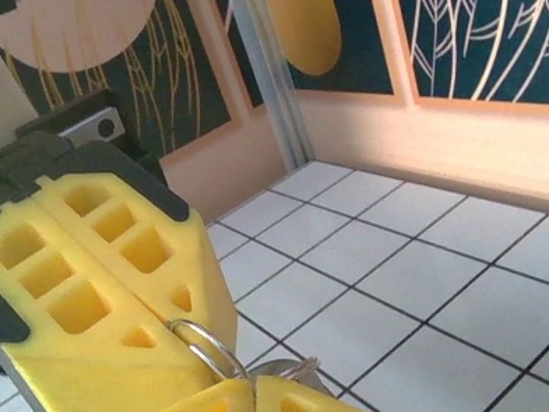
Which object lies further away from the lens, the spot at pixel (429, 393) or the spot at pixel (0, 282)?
spot at pixel (429, 393)
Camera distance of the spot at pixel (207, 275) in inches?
4.7
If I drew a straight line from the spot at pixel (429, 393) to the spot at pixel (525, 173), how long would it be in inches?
12.0
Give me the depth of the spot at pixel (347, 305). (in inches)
22.6
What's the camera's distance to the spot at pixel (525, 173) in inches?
24.8
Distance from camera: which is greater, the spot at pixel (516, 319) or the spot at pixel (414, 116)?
spot at pixel (414, 116)
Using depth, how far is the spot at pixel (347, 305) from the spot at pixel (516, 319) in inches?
6.3
